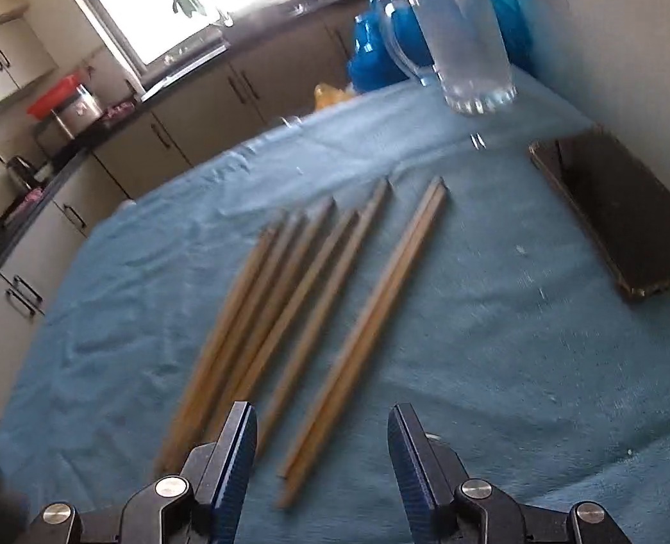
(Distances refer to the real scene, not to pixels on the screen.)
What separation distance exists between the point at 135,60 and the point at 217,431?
7.051 feet

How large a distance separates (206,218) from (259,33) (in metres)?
1.087

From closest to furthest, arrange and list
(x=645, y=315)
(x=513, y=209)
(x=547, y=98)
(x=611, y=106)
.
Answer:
(x=645, y=315) < (x=513, y=209) < (x=547, y=98) < (x=611, y=106)

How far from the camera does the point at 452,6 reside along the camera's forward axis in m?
0.293

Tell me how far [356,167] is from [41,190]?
137.6 cm

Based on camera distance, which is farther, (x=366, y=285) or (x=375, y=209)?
(x=375, y=209)

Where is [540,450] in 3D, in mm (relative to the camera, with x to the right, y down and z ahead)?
(90, 74, 140)

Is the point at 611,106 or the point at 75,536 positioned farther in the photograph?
the point at 611,106

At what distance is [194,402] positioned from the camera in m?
0.233

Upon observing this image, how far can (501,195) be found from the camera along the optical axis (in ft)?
0.849

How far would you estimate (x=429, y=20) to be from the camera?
1.036 feet

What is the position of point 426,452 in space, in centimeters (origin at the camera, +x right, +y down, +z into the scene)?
(2.3, 4.4, 8.8)

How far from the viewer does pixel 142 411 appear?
0.819 ft

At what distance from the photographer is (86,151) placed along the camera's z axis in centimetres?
136.2

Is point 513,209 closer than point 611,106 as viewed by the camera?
Yes

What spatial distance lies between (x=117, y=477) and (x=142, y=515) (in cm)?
21.0

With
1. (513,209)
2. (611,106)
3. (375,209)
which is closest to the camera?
(513,209)

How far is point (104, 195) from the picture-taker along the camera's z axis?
4.633 feet

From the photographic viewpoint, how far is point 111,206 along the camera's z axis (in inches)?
56.97

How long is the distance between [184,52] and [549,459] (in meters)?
2.112

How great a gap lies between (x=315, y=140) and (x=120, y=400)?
339 mm

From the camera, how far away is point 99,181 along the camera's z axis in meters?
1.398

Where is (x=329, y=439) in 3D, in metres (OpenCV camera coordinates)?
(-0.002, 0.084, 0.185)
